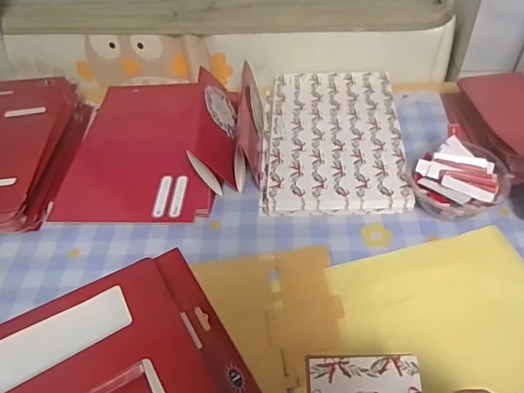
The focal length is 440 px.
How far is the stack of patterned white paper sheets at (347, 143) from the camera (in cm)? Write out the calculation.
Opposite edges: (261, 174), (410, 174)
Real size ≈ 20.4 cm
Size in the image = 410 - 261 = 149 px
Depth = focal length · real size / size in the image = 440 · 20.4 / 149 = 60.2 cm
